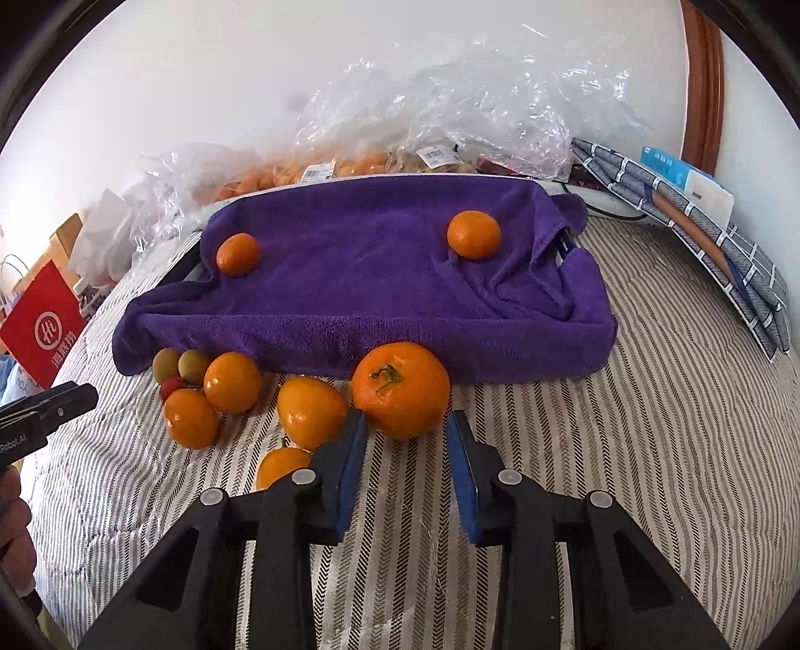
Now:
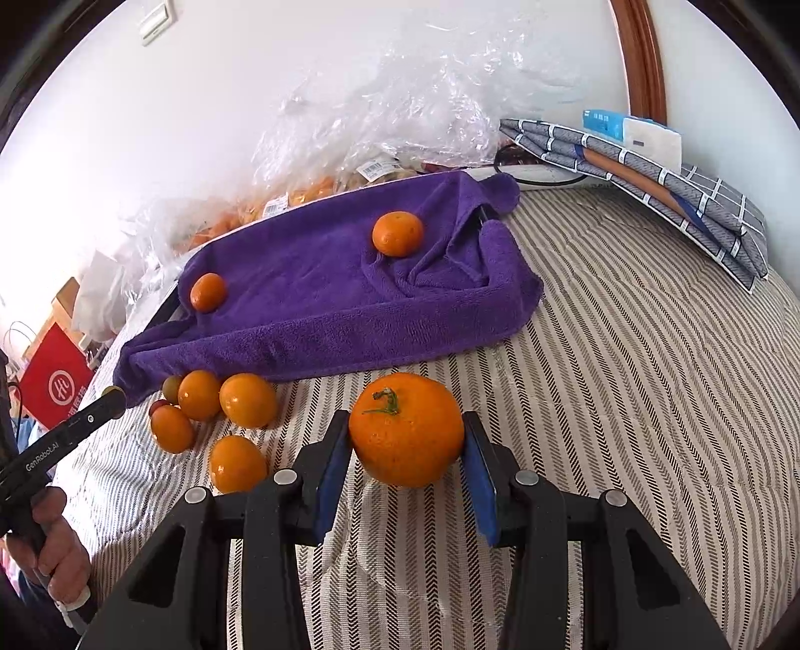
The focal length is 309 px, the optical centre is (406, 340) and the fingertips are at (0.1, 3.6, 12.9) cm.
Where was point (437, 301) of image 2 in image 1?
[533, 326]
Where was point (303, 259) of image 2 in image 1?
[357, 238]
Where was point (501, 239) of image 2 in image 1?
[593, 272]
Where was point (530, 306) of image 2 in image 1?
[611, 345]
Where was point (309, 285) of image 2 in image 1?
[367, 270]
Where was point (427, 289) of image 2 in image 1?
[510, 305]
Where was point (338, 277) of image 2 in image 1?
[403, 268]
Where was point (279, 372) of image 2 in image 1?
[337, 368]
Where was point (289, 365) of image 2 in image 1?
[353, 363]
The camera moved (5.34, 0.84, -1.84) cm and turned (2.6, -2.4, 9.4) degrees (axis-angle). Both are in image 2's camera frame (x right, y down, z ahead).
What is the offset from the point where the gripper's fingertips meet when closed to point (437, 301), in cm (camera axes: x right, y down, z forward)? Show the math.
In image 1: (533, 326)
Lens distortion: too large to triangulate
Depth ~ 14.4 cm
Right of the camera = (x - centre x) * depth / focal length = (437 - 406) * 14.4 / 309 = 1.4 cm
Down from the camera = (y - centre y) * depth / focal length = (301 - 340) * 14.4 / 309 = -1.8 cm
From the fingertips = (right, down, depth) - fingertips = (1.4, -1.8, 14.4) - (0.1, 3.6, 12.9) = (1.3, -5.4, 1.5) cm
Between the fingers? no
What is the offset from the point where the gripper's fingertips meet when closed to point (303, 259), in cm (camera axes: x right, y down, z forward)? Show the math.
In image 1: (357, 238)
Lens distortion: too large to triangulate
Depth ~ 28.1 cm
Right of the camera ~ -10.0 cm
Down from the camera ~ -7.8 cm
From the fingertips = (right, down, depth) - fingertips = (-10.0, -7.8, 28.1) - (0.1, 3.6, 12.9) = (-10.1, -11.4, 15.2) cm
Between the fingers? no
